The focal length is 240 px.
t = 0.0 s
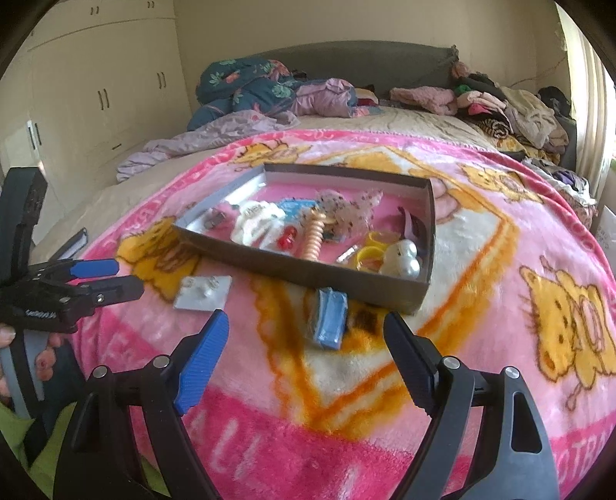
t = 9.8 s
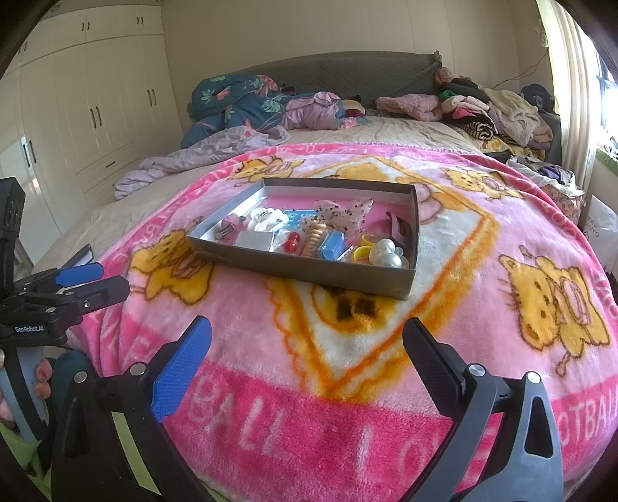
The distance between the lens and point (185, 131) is 245.8cm.
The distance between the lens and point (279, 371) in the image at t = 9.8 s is 19.7cm.
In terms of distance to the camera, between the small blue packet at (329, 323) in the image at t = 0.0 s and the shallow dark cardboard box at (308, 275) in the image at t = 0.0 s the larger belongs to the shallow dark cardboard box.
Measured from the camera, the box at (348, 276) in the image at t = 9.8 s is 24.0cm away.
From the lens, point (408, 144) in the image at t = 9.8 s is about 79.7cm away.
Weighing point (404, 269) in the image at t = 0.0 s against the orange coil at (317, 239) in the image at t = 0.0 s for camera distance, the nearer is point (404, 269) in the image at t = 0.0 s.
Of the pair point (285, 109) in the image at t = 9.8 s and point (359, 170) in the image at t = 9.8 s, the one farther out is point (285, 109) in the image at t = 9.8 s.
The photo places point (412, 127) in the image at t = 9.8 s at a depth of 111.0cm.
